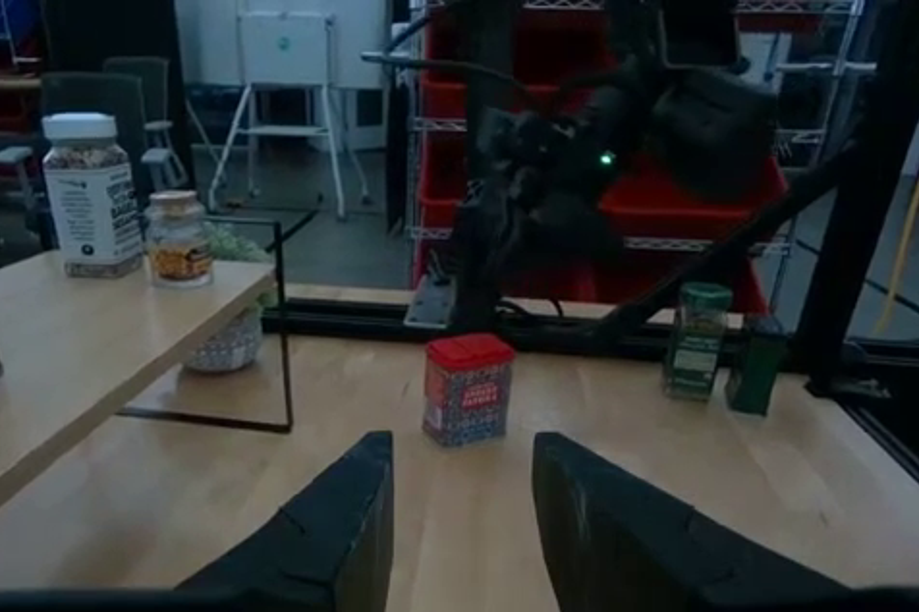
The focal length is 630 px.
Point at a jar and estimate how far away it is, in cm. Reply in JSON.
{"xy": [89, 182], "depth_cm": 41.1}
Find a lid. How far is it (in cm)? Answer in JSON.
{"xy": [472, 350], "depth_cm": 50.0}
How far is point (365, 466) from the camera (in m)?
0.089
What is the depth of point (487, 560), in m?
0.400
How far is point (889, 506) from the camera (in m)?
0.459
